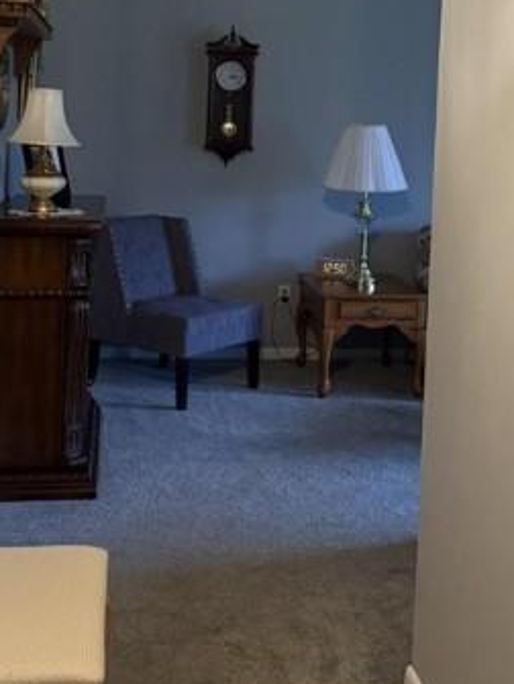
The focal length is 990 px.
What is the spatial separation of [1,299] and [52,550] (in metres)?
1.49

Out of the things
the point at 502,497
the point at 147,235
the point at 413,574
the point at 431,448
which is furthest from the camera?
the point at 147,235

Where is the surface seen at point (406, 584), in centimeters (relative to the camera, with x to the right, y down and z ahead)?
(47, 74, 327)

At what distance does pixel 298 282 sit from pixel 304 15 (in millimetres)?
1574

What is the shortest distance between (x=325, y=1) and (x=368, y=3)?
26cm

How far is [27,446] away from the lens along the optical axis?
3.78 metres

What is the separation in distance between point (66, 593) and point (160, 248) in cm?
335

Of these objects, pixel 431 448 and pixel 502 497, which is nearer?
pixel 502 497

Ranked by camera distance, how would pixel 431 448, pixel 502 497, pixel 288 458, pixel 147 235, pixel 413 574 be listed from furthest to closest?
pixel 147 235
pixel 288 458
pixel 413 574
pixel 431 448
pixel 502 497

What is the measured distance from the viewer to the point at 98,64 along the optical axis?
17.9 feet

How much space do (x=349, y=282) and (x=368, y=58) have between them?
57.3 inches

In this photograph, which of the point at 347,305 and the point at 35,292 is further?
the point at 347,305

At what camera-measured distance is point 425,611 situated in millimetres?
2538

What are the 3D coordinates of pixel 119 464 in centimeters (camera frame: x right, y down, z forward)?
(-56, 48, 417)

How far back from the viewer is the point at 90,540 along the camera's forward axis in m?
3.49

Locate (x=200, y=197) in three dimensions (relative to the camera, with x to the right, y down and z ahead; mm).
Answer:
(-328, -849, 5724)

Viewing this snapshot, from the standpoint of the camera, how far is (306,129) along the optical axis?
5.74 meters

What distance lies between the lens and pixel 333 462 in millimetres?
4313

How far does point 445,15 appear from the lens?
2269 mm

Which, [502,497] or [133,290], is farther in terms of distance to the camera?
[133,290]

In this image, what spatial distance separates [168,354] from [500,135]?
302cm

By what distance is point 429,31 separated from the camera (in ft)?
18.8

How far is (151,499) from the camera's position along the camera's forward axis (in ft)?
12.6
